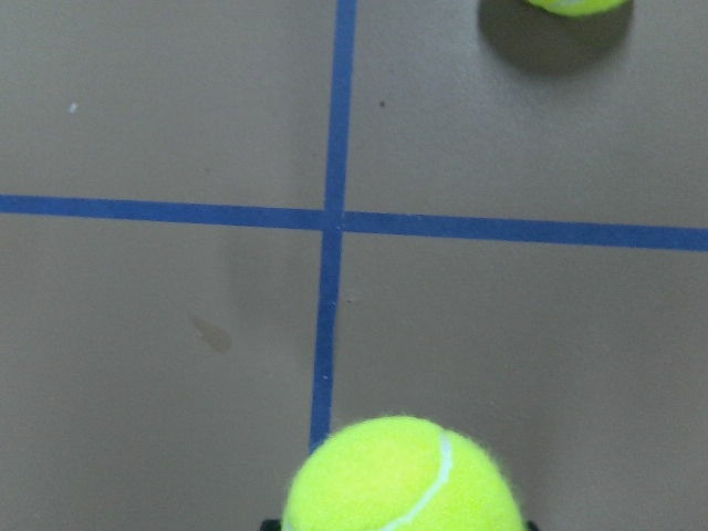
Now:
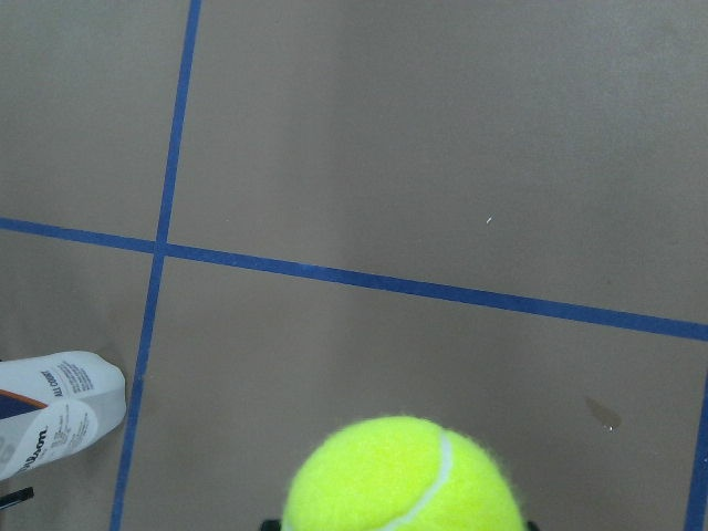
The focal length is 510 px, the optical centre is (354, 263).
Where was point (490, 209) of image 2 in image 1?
[78, 96]
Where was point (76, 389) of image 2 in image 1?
out of view
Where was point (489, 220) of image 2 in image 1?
[77, 110]
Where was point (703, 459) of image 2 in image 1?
[322, 375]
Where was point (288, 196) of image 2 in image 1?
out of view
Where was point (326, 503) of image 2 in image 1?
moved
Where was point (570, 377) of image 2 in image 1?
[174, 293]
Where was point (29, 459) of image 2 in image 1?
out of view
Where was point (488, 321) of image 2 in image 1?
[82, 235]
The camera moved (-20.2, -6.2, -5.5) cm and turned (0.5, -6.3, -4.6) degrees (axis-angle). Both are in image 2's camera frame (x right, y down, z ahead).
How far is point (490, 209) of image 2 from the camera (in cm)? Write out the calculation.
Match in image 1: (78, 96)
Lens distortion: small
Without the rotation = (78, 96) rotated by (-0.5, 6.3, 4.6) degrees = (160, 91)
Disparity in x = 160 − 490 = -330 px
Pixels from centre = 160 − 354 = -194 px
Depth = (focal length × move right − pixels from centre × move ahead) / disparity = (510 × (-20.2) − (-194) × (-5.5)) / (-330) = (-10302 − 1067) / (-330) = -11369 / (-330) = 34.5 cm
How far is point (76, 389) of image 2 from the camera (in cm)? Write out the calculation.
Match in image 1: out of view, so can't triangulate
Depth ≈ 35.3 cm
